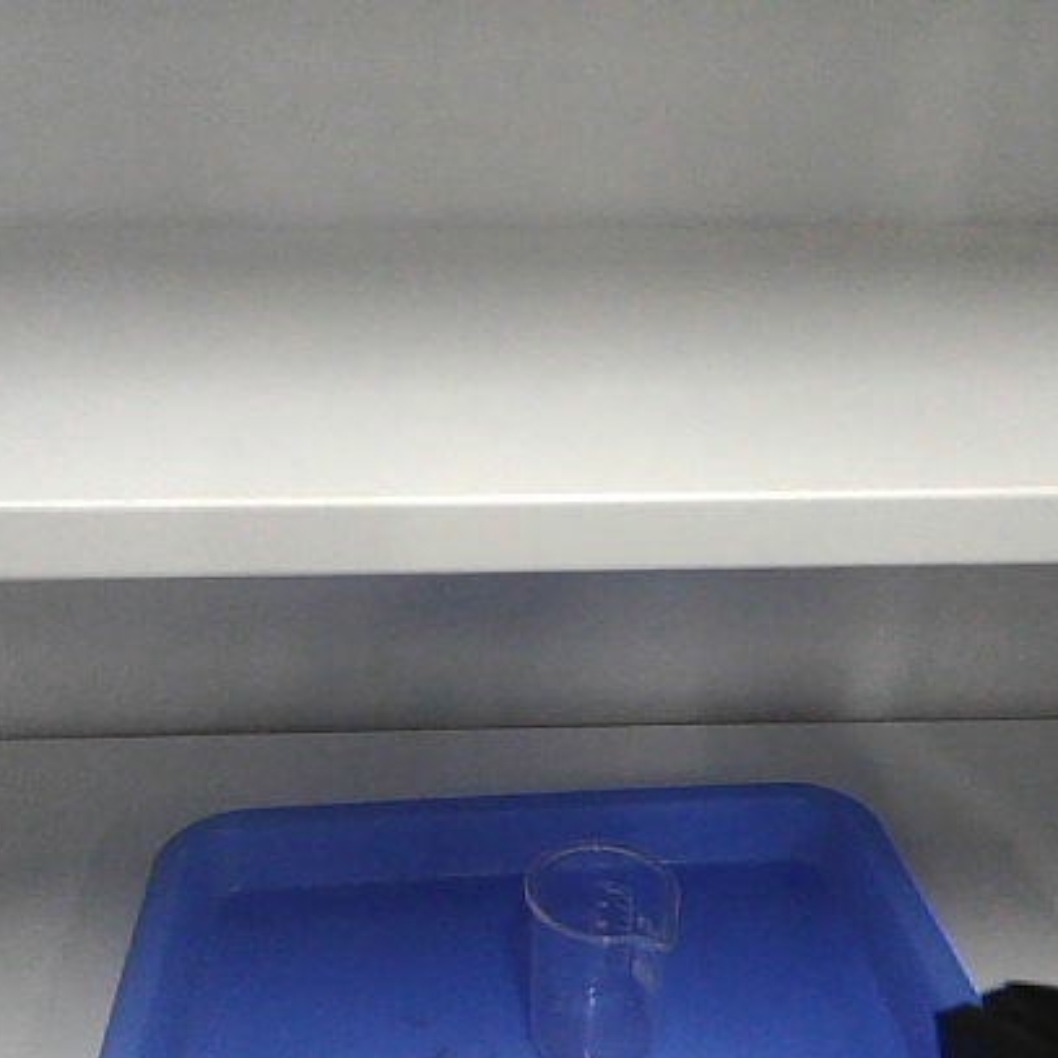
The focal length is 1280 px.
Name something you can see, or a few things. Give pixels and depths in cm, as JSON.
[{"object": "clear glass beaker", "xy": [593, 991], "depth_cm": 52.6}, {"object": "blue plastic tray", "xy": [318, 1022], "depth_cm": 52.2}]
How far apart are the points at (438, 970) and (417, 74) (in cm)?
40.7
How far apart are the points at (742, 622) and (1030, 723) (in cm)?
18.3
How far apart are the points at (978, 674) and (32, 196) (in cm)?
56.5
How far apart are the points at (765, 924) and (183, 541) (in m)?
0.372
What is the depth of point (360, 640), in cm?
71.7
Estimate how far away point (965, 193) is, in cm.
63.0
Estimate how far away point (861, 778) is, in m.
0.686
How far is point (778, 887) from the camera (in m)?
0.602
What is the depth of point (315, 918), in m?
0.580
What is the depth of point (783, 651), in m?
0.729
